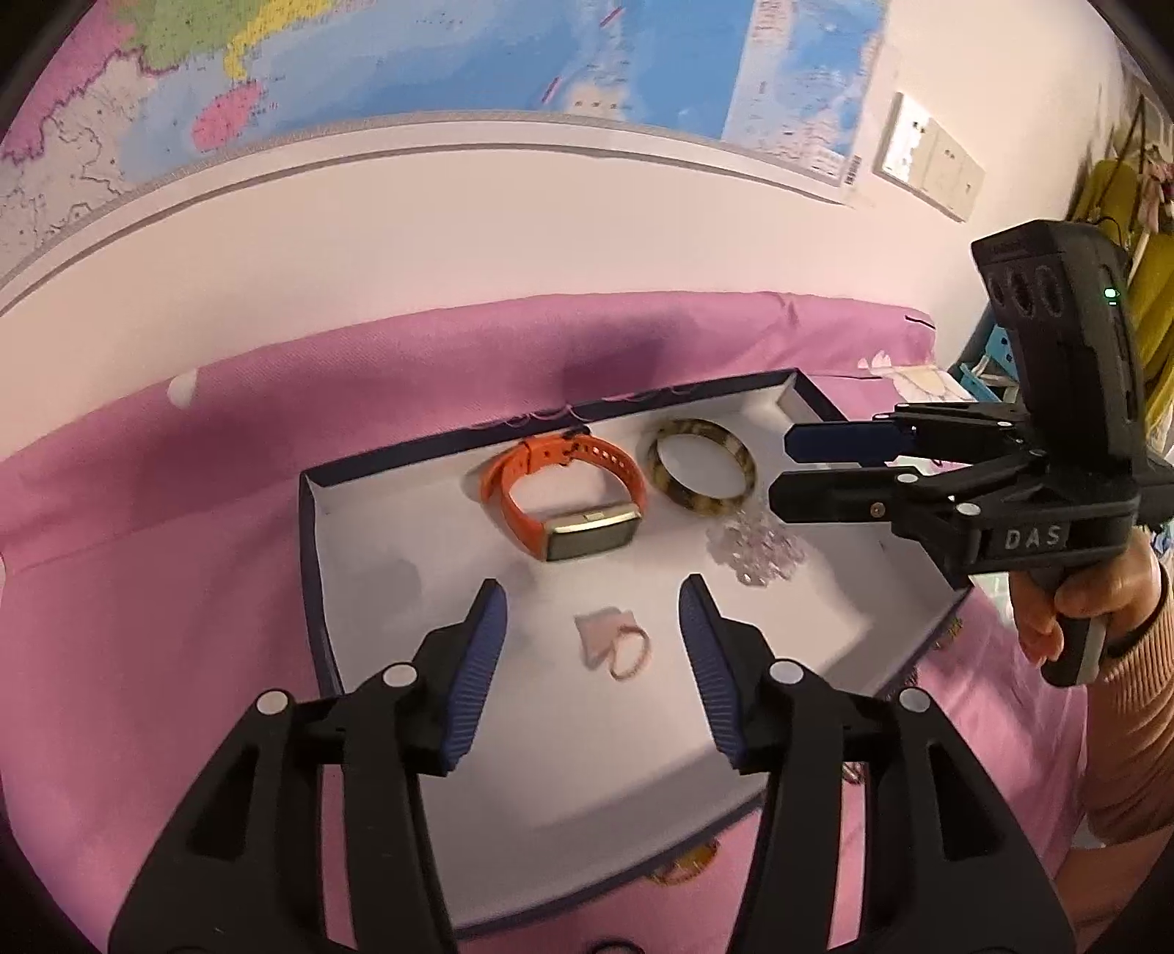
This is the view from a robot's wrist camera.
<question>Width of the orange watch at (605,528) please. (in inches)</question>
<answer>Close to 2.6 inches.</answer>
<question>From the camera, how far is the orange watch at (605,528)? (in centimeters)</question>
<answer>18.4 centimeters or so.</answer>
